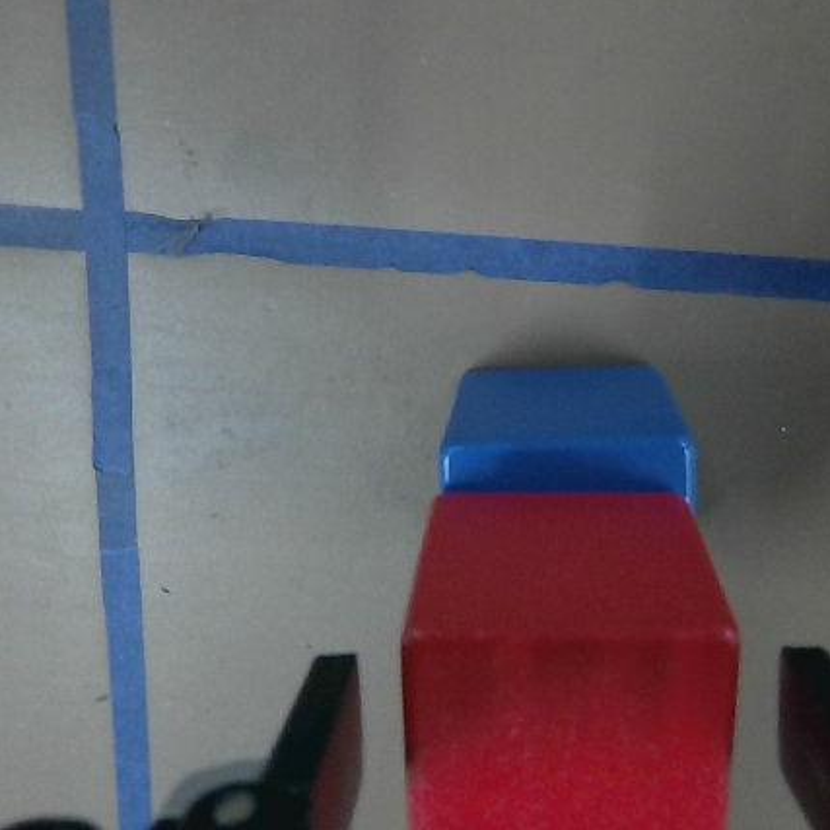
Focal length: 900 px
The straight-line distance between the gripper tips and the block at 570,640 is 2.8 cm.
